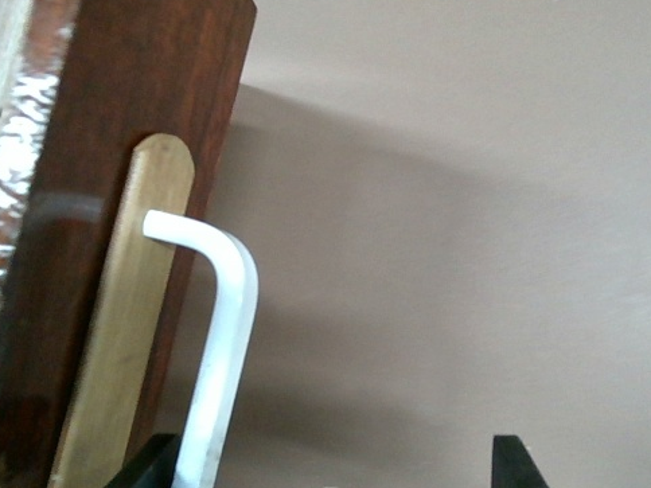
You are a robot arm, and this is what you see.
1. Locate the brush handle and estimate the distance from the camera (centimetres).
This photo doesn't show any brush handle.
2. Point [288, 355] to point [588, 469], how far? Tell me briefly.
approx 16.3 centimetres
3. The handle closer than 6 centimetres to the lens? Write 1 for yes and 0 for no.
0
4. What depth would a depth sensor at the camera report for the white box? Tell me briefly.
I can't find the white box in this picture.
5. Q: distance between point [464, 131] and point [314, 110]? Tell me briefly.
They're about 8.5 centimetres apart.
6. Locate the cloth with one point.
I'd need a view that shows the cloth, and this one doesn't.
